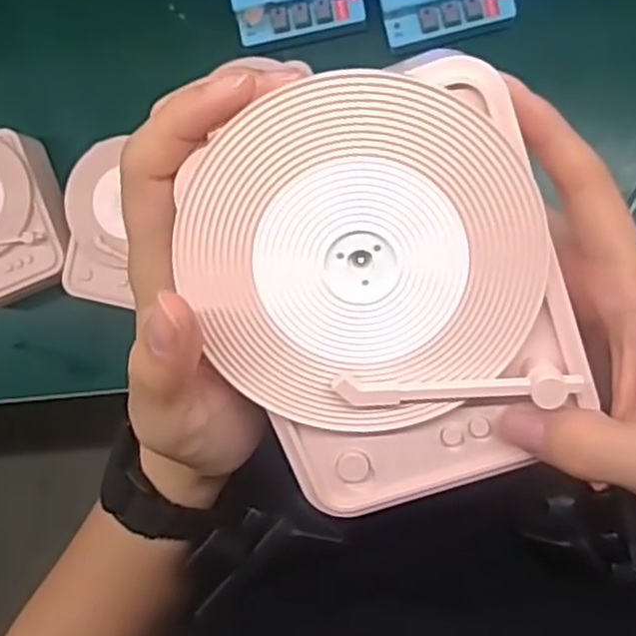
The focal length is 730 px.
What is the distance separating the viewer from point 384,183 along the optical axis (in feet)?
0.632

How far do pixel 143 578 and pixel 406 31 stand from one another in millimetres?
441

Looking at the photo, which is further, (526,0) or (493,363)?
(526,0)

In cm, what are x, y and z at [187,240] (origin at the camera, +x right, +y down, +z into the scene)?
(-3.5, -2.1, 19.9)

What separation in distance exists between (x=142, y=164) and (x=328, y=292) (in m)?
0.062

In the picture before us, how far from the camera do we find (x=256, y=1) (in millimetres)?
556

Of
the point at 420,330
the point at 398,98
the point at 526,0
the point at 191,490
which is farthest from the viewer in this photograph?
the point at 526,0

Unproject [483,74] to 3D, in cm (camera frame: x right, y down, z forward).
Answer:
(4.4, -6.4, 18.6)

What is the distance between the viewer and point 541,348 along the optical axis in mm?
213

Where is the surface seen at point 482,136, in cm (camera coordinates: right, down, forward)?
(4.4, -4.8, 18.8)

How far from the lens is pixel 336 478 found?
235 mm

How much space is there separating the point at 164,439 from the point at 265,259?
2.38 inches

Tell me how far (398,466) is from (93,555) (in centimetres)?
15.3

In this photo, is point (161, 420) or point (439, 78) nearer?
point (439, 78)

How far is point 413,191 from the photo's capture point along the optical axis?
0.193 meters

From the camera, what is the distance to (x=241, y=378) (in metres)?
0.214

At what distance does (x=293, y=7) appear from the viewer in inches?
22.21

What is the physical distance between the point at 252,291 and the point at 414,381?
5.4 centimetres

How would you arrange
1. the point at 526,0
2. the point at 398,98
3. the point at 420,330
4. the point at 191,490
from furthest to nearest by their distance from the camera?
1. the point at 526,0
2. the point at 191,490
3. the point at 420,330
4. the point at 398,98

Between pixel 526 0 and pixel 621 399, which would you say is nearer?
pixel 621 399

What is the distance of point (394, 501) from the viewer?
237 millimetres

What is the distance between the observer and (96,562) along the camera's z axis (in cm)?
31.4

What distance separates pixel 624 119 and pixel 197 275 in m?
0.496
